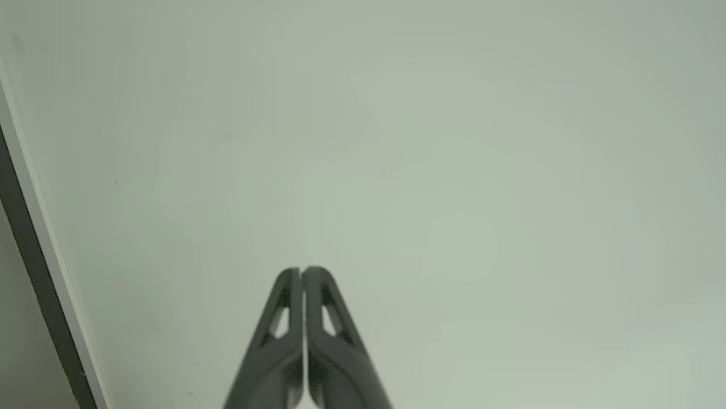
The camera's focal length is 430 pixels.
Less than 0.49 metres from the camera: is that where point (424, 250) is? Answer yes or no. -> No.
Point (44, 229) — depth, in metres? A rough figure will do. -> 0.63 metres.
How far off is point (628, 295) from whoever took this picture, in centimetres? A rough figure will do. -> 79 centimetres.
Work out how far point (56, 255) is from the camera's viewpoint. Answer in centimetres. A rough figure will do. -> 65 centimetres.
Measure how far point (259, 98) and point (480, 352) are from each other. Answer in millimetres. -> 609 millimetres.
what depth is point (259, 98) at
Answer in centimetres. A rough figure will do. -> 60 centimetres.
